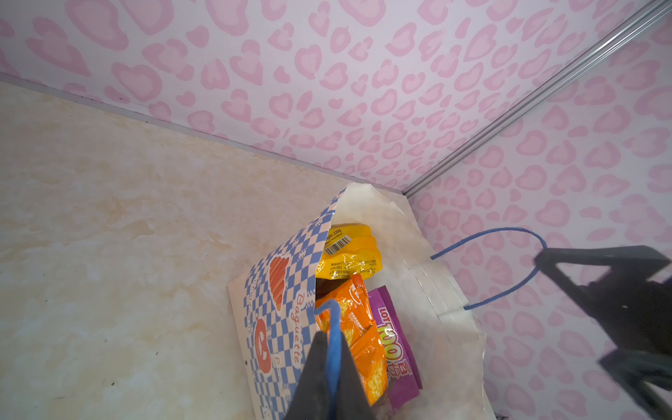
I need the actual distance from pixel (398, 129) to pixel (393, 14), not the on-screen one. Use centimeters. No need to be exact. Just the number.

29

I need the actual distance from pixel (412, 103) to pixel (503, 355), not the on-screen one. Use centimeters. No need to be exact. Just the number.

74

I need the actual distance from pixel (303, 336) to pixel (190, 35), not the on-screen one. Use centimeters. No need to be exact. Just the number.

48

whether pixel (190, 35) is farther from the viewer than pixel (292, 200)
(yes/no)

no

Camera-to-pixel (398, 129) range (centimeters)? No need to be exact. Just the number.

70

